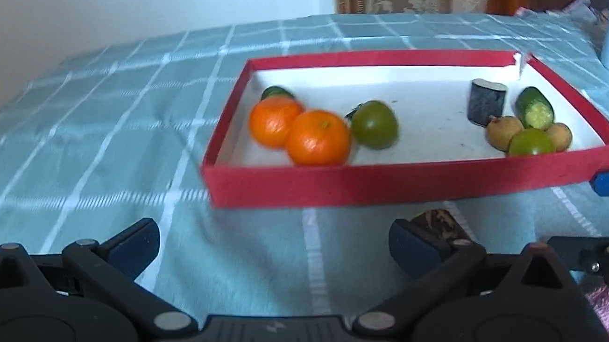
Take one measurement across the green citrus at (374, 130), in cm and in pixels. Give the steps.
Real size ≈ 3.5 cm
Endpoints: (374, 100), (374, 149)
Apparent size = 149 - 100 = 49 px
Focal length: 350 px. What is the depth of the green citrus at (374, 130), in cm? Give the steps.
Distance from the camera = focal length * real size / apparent size = 350 * 3.5 / 49 = 25.0 cm
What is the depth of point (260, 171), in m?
0.189
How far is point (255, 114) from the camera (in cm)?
24.9
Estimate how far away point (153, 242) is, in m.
0.131
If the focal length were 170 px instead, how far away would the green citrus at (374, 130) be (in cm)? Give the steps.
Distance from the camera = focal length * real size / apparent size = 170 * 3.5 / 49 = 12.1 cm
